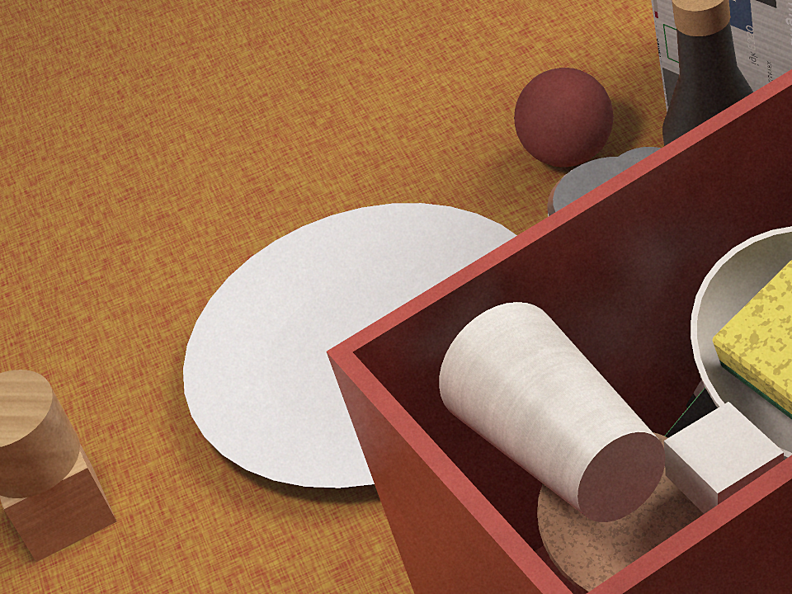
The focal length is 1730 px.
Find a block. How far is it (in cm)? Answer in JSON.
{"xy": [718, 456], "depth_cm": 77.8}
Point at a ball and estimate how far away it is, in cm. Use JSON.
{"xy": [563, 117], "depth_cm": 115.4}
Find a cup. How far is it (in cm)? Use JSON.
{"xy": [550, 412], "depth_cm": 76.3}
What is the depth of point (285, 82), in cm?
134.3
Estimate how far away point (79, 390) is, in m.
1.15
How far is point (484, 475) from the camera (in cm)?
91.6
